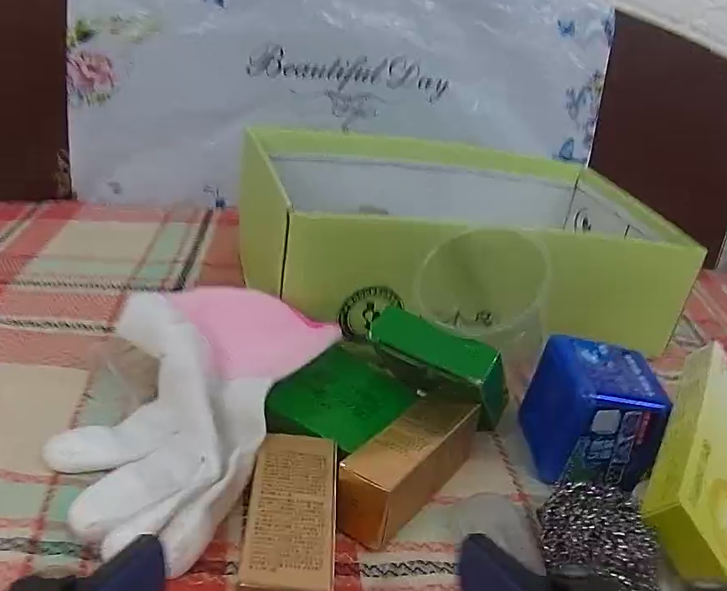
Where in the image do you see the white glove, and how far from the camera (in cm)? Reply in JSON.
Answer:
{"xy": [161, 445], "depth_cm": 23.4}

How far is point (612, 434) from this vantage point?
25.7 cm

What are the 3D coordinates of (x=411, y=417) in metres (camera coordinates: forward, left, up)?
(0.257, -0.020, -0.051)

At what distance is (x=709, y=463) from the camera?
21.5 centimetres

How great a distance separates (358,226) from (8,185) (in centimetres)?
39.1

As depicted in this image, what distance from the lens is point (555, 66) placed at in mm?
529

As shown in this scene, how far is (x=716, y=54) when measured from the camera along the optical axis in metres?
0.539

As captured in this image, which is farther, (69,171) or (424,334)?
(69,171)

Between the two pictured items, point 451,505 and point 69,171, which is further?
point 69,171

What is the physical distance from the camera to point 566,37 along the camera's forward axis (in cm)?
51.8

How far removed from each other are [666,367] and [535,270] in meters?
0.151

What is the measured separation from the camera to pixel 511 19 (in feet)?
1.662

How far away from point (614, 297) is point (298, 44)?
0.321 meters

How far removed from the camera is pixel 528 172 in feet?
1.577

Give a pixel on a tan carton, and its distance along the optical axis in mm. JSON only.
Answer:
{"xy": [286, 525], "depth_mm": 199}

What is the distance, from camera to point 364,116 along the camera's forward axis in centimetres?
52.8

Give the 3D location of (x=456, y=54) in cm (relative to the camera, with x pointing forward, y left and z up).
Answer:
(51.4, -8.3, 21.3)

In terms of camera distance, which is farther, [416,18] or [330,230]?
[416,18]

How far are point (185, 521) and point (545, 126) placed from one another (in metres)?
0.484
